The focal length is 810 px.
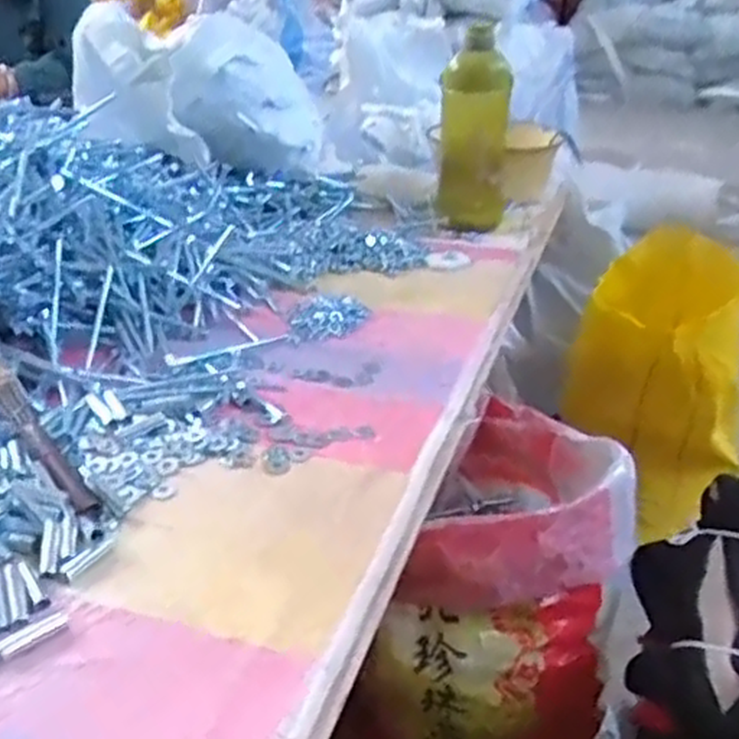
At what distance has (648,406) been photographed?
1.219 m

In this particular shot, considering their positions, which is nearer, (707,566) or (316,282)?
(707,566)

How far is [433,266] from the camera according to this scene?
1.033 m

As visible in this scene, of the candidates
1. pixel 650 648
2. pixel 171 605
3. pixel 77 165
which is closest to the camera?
pixel 171 605

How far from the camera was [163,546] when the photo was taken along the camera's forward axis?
582 mm

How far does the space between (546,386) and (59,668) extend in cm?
112.1

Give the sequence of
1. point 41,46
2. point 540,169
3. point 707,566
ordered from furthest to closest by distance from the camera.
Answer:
point 41,46 > point 540,169 > point 707,566

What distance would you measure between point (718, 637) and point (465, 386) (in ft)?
1.096

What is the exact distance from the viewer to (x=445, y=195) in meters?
1.215

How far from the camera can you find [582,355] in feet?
4.253

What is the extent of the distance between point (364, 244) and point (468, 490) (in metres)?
0.346

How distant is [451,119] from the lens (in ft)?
3.728

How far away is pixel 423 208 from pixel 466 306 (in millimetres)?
357

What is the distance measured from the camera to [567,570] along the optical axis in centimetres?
78.0

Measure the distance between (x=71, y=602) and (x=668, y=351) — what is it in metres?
0.822

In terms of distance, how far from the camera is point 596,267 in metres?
1.328

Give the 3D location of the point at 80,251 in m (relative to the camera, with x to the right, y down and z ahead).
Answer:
(-0.313, -0.127, 0.869)

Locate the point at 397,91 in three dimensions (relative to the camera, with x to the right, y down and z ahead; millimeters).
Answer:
(92, -909, 2634)

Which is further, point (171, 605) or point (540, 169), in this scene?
point (540, 169)

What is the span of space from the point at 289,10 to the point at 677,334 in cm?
117.6

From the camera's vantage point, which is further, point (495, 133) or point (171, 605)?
point (495, 133)

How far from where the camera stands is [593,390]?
4.395 feet

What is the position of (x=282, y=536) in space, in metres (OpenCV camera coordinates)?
(-0.064, 0.123, 0.594)
